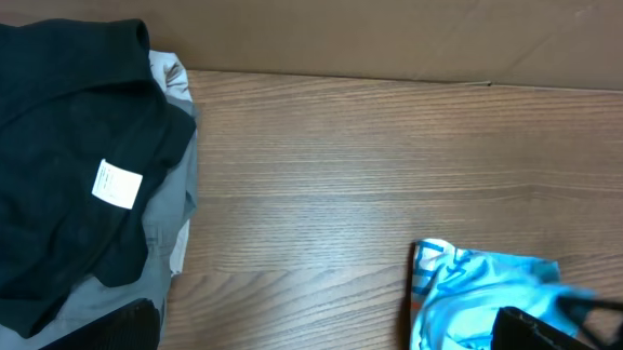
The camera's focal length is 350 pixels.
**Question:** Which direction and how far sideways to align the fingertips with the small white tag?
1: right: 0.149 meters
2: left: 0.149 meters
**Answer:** 2

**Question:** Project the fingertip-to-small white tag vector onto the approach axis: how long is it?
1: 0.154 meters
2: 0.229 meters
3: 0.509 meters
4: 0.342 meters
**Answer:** 1

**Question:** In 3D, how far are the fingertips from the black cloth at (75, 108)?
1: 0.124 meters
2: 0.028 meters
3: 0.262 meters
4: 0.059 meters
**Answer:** 3

